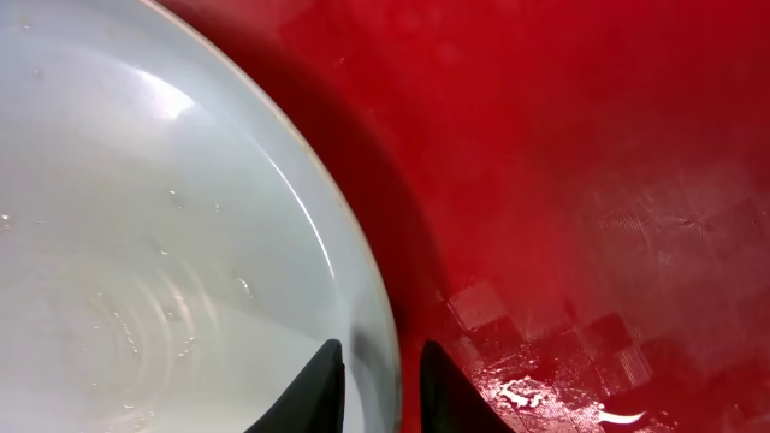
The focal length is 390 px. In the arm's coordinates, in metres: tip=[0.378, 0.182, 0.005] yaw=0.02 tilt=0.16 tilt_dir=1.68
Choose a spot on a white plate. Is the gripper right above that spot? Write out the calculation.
White plate: at (188, 270)
Where the gripper would land: (381, 338)
Offset right in the image ~ -0.053 m
Offset up in the image ~ 0.017 m
Image right, in the arm's axes = (cos(yaw), sin(yaw)) = (cos(0.02), sin(0.02)) = (1.000, 0.020)
Image up, in the arm's axes = (-sin(yaw), cos(yaw)) = (-0.020, 1.000)
Move = offset right * image right + offset up * image up = -0.053 * (1.000, 0.020) + 0.017 * (-0.020, 1.000) = (-0.053, 0.016) m
Target = tip + move = (0.378, 0.182) + (-0.053, 0.016) = (0.325, 0.198) m
Distance to move = sqrt((-0.053)**2 + 0.016**2) = 0.055 m
Lined up (within 0.02 m)? 0.055 >= 0.02, so no
